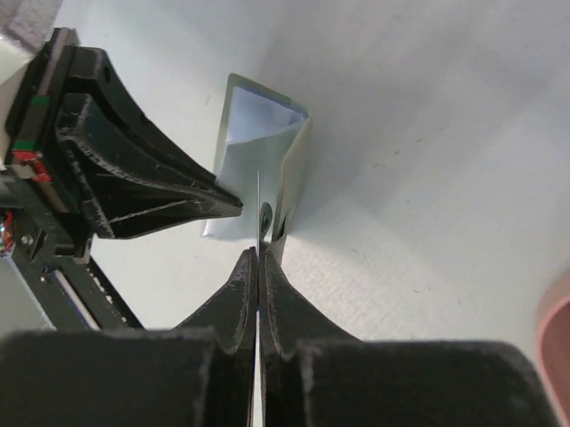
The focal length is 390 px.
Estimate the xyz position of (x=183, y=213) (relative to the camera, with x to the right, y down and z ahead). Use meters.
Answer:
(-0.062, 0.000, 0.230)

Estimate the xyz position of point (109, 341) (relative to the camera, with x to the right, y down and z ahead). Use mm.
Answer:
(-15, 11, 32)

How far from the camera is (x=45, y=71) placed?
15.4 centimetres

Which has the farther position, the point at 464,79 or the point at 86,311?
the point at 86,311

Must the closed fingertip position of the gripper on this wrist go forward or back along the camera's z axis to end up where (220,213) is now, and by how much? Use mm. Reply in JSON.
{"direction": "forward", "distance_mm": 89}

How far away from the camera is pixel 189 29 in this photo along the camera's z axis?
0.328 metres

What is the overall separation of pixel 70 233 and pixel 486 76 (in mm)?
248

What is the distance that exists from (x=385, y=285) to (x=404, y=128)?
10.6 cm

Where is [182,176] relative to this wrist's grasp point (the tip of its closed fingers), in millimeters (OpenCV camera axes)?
(-45, -37, 54)

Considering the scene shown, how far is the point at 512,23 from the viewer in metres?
0.220

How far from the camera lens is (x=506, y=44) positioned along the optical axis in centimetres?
22.2

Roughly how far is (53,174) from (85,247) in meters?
0.067

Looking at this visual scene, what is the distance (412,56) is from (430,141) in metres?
0.055

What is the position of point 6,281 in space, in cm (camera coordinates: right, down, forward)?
(-40.9, 10.0, 53.6)

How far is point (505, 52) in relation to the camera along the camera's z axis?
0.223m

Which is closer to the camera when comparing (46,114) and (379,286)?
(46,114)

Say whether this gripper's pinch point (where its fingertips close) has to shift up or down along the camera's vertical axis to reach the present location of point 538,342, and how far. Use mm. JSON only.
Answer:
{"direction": "down", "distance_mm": 46}

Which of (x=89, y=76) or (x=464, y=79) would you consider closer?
(x=89, y=76)

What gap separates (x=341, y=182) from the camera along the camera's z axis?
0.277 metres

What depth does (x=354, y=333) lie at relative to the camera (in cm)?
28.5

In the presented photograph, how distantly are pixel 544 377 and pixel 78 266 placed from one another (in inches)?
17.75

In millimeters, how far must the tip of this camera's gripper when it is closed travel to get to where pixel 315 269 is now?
152

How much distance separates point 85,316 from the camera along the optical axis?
450 millimetres

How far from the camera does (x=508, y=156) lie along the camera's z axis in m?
0.228

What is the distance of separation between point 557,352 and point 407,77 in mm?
180

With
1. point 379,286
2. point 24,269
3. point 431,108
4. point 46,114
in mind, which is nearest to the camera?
point 46,114

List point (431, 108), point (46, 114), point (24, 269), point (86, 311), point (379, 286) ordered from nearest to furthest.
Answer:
point (46, 114)
point (431, 108)
point (379, 286)
point (86, 311)
point (24, 269)
